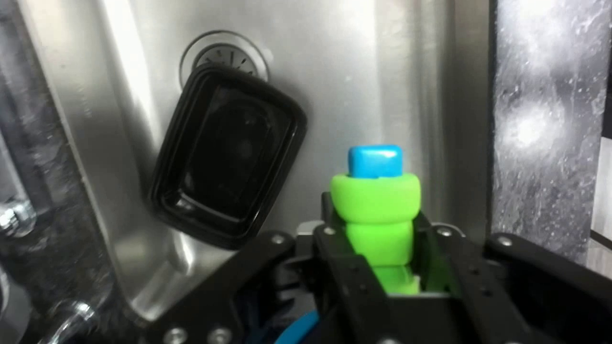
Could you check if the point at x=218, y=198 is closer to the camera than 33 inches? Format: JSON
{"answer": true}

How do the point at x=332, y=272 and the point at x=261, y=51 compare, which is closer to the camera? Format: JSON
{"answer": "point at x=332, y=272"}

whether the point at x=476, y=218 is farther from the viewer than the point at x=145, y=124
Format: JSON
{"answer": false}

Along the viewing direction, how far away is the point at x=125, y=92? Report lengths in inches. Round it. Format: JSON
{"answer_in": 18}

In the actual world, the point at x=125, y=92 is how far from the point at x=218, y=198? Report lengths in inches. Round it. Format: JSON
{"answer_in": 7}

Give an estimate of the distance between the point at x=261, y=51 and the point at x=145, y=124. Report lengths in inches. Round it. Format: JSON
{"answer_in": 7}

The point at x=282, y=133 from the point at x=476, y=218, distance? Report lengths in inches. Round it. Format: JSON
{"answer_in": 10}

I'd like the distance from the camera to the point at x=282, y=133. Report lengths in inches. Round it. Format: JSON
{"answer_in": 18}

